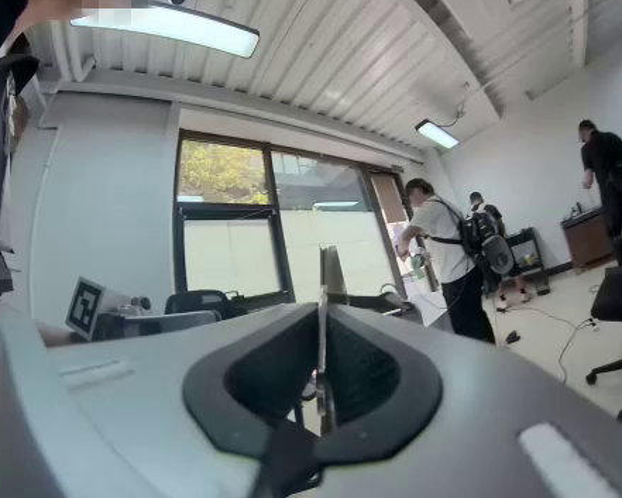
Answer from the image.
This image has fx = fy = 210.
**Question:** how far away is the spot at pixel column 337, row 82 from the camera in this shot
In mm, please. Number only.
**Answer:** 1754

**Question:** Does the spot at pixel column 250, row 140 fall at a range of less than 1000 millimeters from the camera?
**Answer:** no

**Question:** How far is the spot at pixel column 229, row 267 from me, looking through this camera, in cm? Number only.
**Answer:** 184

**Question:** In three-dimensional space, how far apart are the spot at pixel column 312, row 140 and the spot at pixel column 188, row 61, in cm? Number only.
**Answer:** 154

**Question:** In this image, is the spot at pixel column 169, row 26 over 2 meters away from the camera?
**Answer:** no

